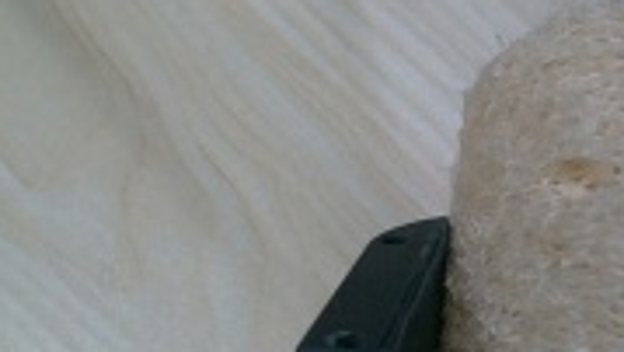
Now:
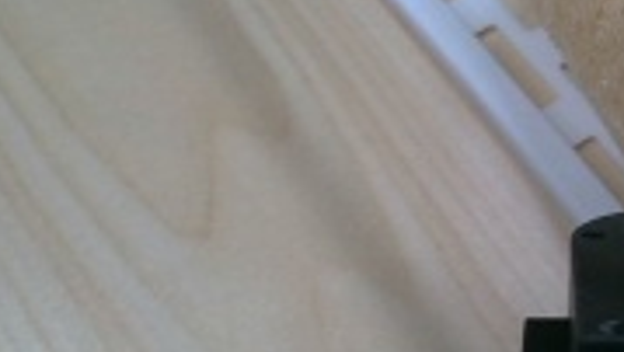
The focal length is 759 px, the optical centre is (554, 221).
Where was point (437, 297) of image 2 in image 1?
out of view
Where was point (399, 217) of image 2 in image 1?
out of view
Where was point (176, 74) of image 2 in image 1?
out of view
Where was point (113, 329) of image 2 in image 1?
out of view
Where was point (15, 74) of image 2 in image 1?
out of view
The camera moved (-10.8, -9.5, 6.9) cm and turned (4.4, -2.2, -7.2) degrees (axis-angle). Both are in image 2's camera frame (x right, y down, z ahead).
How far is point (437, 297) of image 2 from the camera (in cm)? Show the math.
Match in image 1: out of view, so can't triangulate
Estimated depth ≈ 12.7 cm
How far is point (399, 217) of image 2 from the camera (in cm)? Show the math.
Match in image 1: out of view, so can't triangulate
Estimated depth ≈ 13.3 cm
